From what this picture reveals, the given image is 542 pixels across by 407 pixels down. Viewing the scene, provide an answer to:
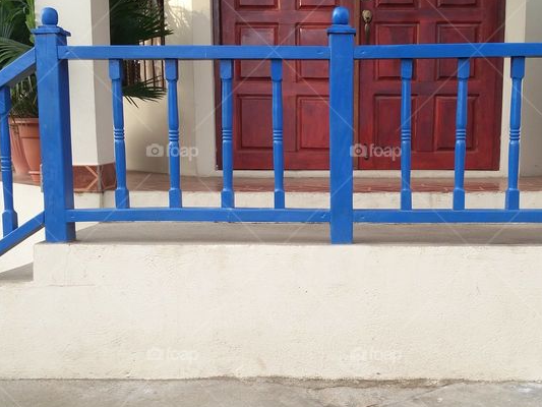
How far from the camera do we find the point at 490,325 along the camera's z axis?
3372 millimetres

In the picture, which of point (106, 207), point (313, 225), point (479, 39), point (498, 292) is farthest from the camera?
point (479, 39)

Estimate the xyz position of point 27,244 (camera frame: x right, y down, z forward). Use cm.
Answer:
(-158, 27, 525)

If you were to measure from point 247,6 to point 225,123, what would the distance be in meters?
2.61

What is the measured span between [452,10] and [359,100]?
0.96m

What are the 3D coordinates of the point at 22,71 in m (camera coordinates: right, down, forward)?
(-1.11, -0.60, 3.65)

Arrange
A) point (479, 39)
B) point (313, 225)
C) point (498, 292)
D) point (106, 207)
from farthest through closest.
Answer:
point (479, 39) > point (106, 207) > point (313, 225) > point (498, 292)

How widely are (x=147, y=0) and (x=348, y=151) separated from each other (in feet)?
10.5

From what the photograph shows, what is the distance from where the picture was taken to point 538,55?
10.6ft

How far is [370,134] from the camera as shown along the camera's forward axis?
5.85 m

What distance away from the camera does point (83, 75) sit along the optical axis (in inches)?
181

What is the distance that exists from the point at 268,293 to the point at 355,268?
41 centimetres

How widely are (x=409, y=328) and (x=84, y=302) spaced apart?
1.47 meters

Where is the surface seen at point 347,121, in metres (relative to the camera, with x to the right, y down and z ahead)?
(0.34, -0.36, 3.37)

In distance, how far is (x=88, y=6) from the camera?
4.60 meters

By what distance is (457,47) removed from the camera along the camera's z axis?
10.7 ft

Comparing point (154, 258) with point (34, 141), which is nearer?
point (154, 258)

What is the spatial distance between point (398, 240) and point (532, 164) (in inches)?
102

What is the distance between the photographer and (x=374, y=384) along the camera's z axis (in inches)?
136

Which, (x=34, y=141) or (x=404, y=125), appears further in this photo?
(x=34, y=141)

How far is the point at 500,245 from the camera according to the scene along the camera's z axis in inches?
132

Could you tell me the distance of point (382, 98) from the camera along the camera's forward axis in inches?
229

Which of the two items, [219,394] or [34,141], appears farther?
[34,141]
